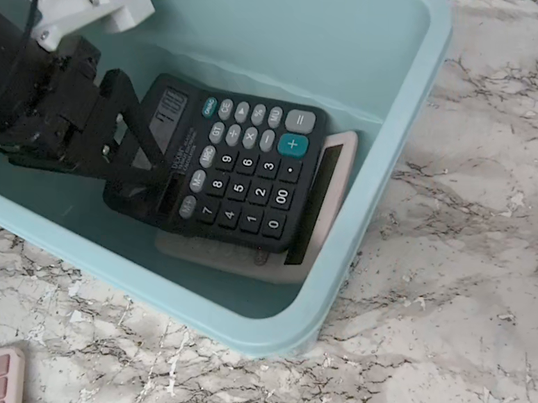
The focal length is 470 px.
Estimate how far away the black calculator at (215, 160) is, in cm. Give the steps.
Real span ≈ 10.9 cm
Edges: (199, 236), (230, 92)
Apparent span = √((230 − 199)² + (236 − 92)²) = 147 px
Depth = focal length × real span ÷ apparent span = 470 × 10.9 ÷ 147 = 34.9 cm
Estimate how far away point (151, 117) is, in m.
0.35
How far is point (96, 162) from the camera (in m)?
0.29
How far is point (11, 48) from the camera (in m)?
0.24
